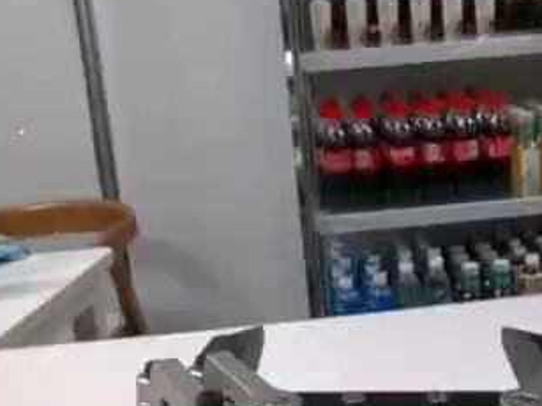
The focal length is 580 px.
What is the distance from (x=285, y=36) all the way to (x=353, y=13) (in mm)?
199

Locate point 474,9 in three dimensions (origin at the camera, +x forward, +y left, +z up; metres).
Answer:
(1.220, -0.443, 0.423)

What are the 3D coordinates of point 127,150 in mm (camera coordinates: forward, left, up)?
(1904, 440, 164)

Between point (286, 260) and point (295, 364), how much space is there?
4.646 ft

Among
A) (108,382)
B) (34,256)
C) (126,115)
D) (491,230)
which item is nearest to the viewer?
(108,382)

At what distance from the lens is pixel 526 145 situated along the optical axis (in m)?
1.238

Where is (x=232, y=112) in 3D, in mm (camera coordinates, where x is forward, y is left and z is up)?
(1836, 114, 282)

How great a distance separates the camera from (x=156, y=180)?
1.913m

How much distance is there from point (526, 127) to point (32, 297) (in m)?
1.021

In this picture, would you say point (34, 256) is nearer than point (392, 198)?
Yes

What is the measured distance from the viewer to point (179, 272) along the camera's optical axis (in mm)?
1968

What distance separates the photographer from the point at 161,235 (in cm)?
194.9

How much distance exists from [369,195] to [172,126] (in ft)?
2.619

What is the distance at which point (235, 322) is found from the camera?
1984mm

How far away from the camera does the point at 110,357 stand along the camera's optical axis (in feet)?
1.858

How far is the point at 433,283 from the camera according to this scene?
1.296 m

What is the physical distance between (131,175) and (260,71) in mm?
527

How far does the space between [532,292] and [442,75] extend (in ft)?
2.066

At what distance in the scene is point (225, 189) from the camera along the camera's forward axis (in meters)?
1.890

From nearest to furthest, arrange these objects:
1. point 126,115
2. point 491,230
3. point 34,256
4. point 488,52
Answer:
point 34,256, point 488,52, point 491,230, point 126,115

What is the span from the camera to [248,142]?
6.064 ft

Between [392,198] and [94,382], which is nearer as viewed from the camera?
[94,382]

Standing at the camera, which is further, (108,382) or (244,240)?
(244,240)
